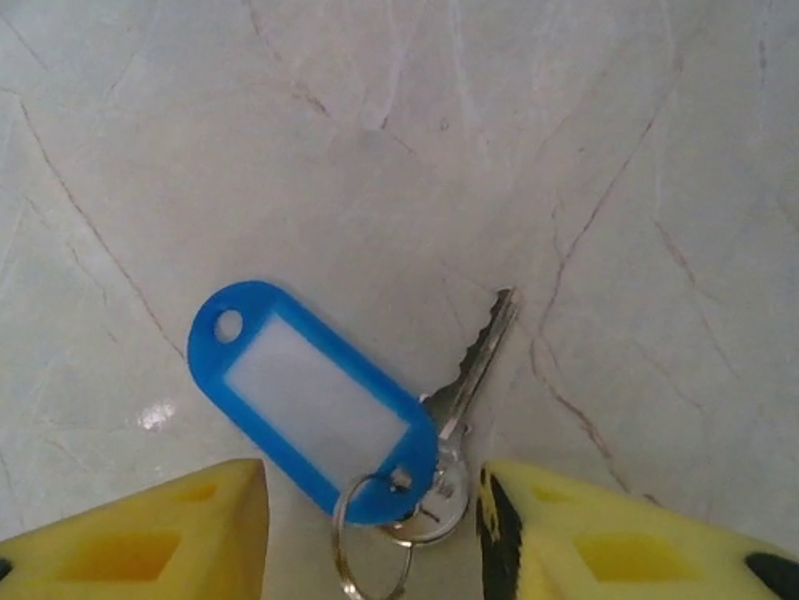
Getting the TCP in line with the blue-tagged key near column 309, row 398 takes 1.1 cm to the left and 0.5 cm up.
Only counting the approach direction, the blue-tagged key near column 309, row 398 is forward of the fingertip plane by 1.5 cm.
